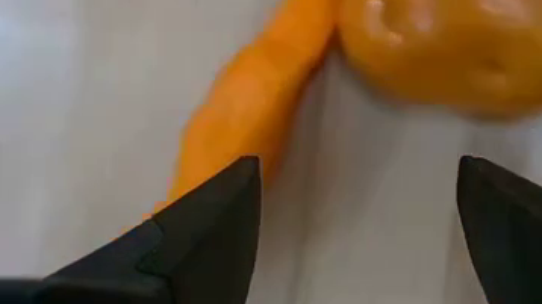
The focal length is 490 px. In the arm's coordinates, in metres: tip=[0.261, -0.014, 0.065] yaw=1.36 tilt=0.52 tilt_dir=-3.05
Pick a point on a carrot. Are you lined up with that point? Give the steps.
Carrot: pixel (252, 86)
Going straight down, the gripper lands at: (378, 170)
Gap right in the image: about -0.040 m
Gap up in the image: about 0.028 m
Image right, in the arm's axes = (cos(yaw), sin(yaw)) = (cos(1.36), sin(1.36)) = (0.209, 0.978)
Image up, in the arm's axes = (-sin(yaw), cos(yaw)) = (-0.978, 0.209)
Move = gap right * image right + gap up * image up = -0.040 * (0.209, 0.978) + 0.028 * (-0.978, 0.209) = (-0.036, -0.033) m
Target = tip + move = (0.261, -0.014) + (-0.036, -0.033) = (0.225, -0.047) m
Length of the move = sqrt((-0.036)^2 + (-0.033)^2) = 0.049 m
Lined up (within 0.02 m)? 0.049 >= 0.02, so no
